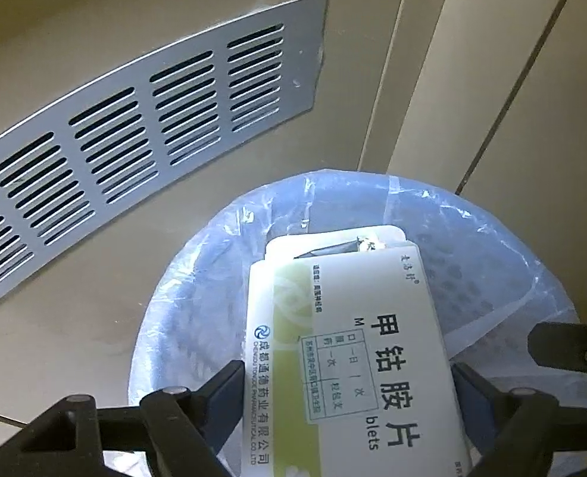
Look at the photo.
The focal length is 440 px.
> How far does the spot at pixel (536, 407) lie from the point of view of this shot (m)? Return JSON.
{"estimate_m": 0.084}
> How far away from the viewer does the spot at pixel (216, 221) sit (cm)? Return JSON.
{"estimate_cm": 24.0}
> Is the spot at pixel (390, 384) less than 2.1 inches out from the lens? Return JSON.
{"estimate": false}
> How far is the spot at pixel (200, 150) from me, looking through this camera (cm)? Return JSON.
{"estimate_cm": 22.4}
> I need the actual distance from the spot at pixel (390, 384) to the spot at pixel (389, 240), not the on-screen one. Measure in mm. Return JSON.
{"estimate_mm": 68}
